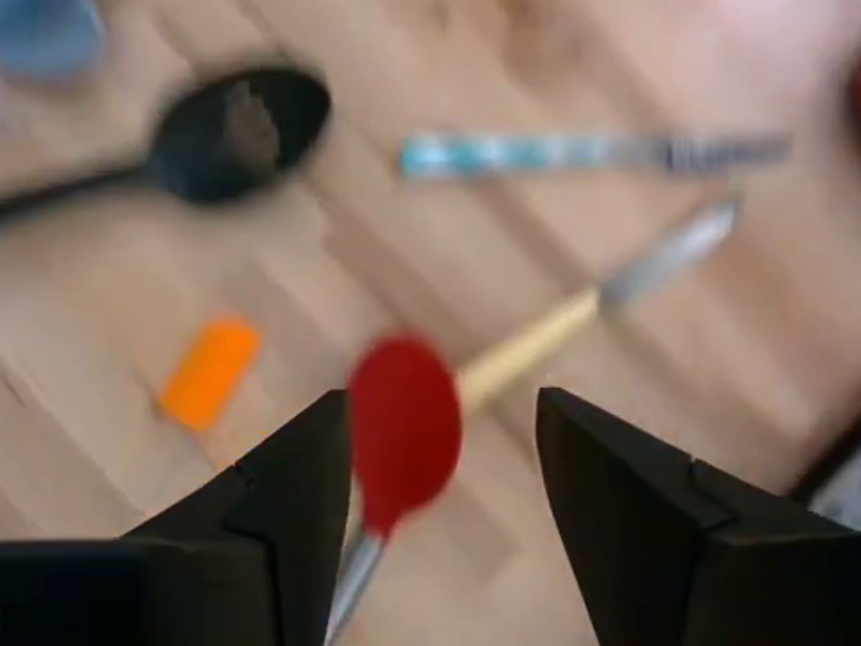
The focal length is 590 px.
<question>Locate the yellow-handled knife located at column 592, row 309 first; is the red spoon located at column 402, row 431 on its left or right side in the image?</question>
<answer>left</answer>
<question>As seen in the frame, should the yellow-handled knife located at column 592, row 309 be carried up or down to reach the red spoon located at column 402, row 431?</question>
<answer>down</answer>
